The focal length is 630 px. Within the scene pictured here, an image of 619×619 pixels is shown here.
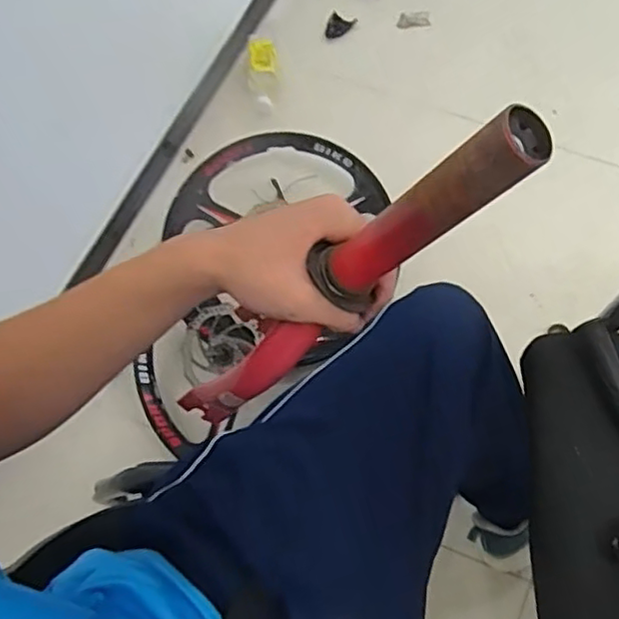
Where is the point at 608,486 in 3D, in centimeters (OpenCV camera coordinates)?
(27.4, 16.4, 52.4)

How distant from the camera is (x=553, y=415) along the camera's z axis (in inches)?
22.69

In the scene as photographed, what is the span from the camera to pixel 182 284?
0.406m

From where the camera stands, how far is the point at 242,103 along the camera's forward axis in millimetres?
1392

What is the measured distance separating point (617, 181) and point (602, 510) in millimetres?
842

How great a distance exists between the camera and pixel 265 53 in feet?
4.588

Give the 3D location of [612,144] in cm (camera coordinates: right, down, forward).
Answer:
(60.9, -33.2, 119.5)

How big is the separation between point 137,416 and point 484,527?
63.5 centimetres

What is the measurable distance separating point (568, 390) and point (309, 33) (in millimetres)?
1145

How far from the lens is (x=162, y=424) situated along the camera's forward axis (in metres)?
1.144

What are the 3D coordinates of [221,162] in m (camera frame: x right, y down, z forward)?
(-0.141, -0.258, 1.237)

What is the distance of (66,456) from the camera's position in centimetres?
115.5

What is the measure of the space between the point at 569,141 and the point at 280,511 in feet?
3.305

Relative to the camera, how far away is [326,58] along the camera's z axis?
57.53 inches

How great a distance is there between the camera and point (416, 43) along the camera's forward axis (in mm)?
1428

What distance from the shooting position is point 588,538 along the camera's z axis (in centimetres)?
52.0

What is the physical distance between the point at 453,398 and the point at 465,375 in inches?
0.99

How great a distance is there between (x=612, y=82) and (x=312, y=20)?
0.665 metres
